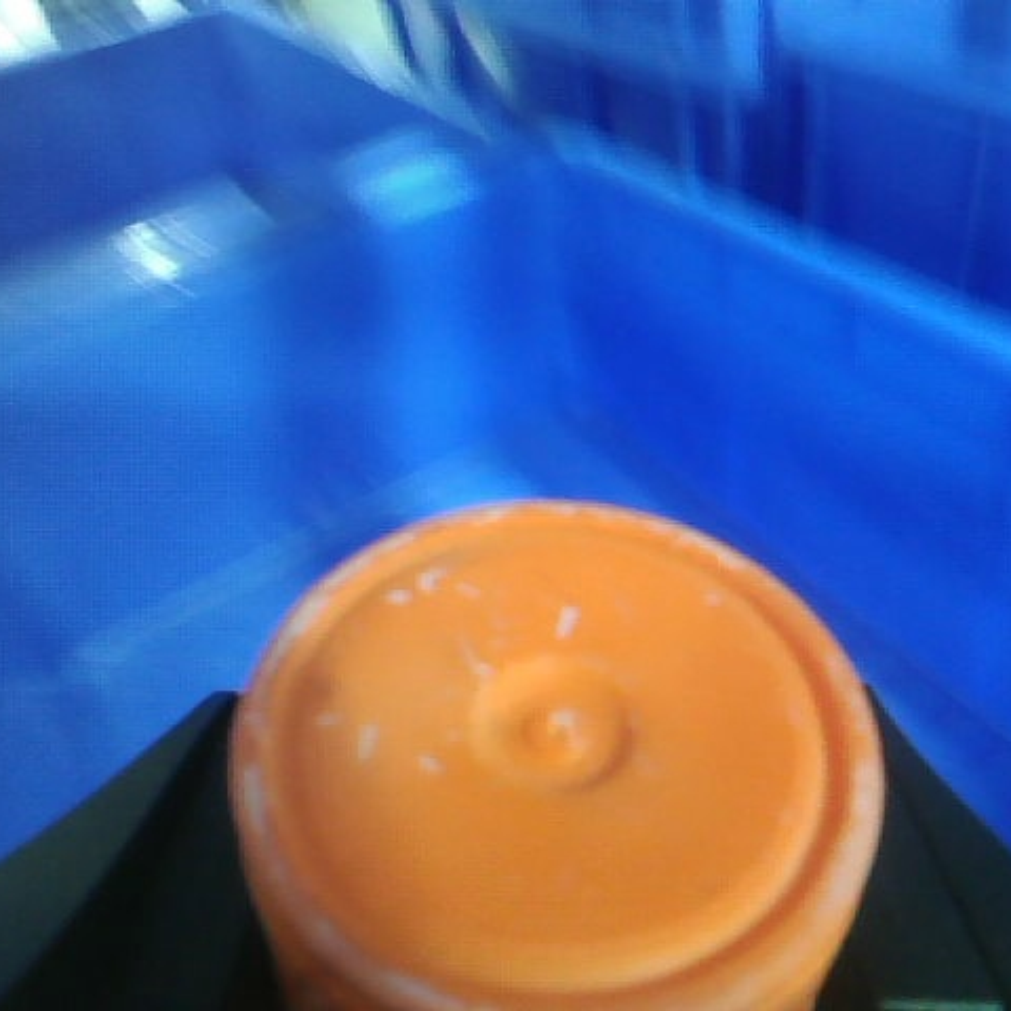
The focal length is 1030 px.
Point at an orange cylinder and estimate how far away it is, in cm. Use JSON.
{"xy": [554, 759], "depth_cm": 7.9}
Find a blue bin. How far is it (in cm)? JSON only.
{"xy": [217, 327], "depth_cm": 42.7}
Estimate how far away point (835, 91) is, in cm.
53.1
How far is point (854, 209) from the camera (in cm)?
53.0
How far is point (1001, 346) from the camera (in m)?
0.306
